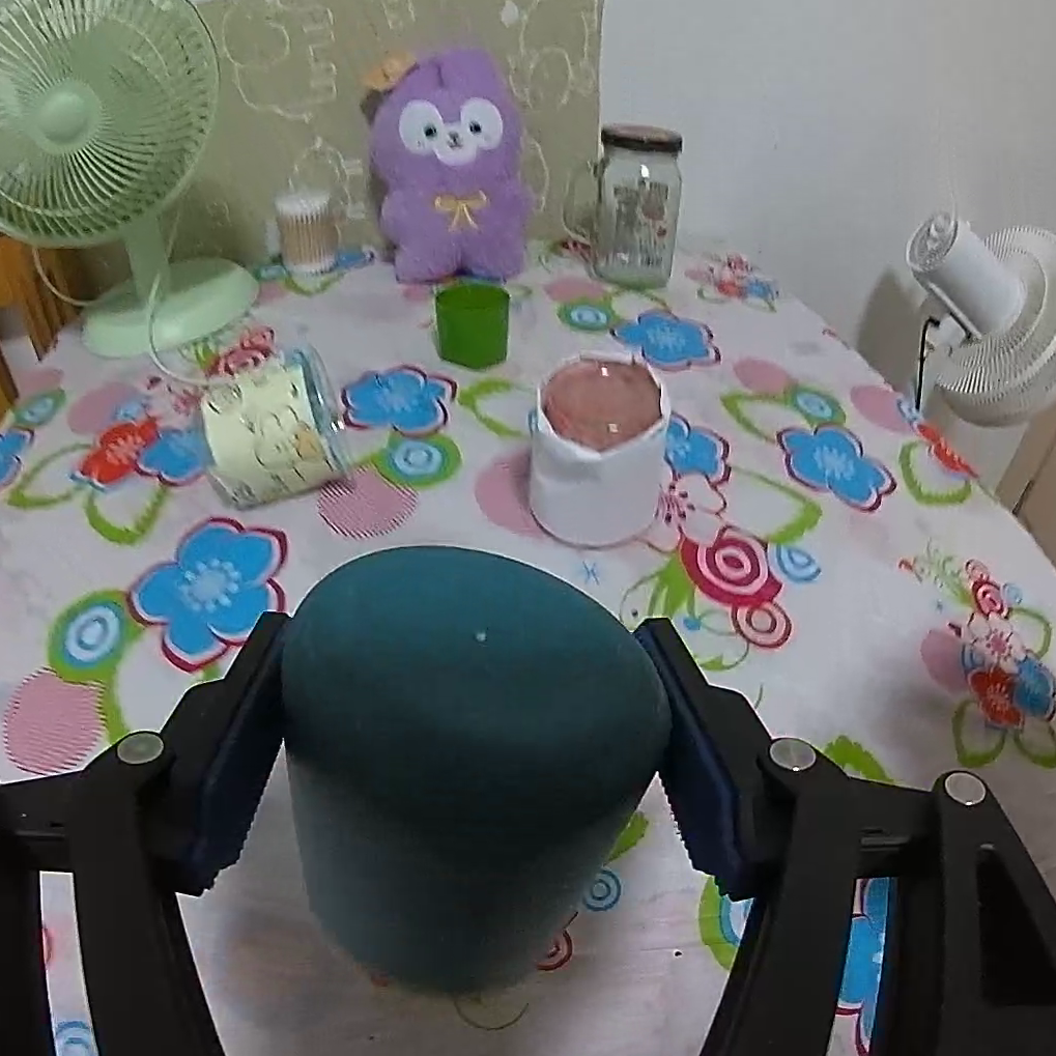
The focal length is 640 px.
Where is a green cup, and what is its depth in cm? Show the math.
Pixel: (474, 312)
Edges: (436, 325), (508, 325)
Apparent size = 508 - 436 = 72 px
Physical size ≈ 4.9 cm
Depth = focal length * physical size / apparent size = 640 * 4.9 / 72 = 43.6 cm
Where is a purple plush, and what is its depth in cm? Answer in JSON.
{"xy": [456, 209], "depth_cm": 52.0}
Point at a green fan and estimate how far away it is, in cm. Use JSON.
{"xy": [82, 87], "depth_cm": 31.1}
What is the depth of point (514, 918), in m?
0.09
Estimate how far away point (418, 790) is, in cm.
7.6
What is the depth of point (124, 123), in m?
0.34
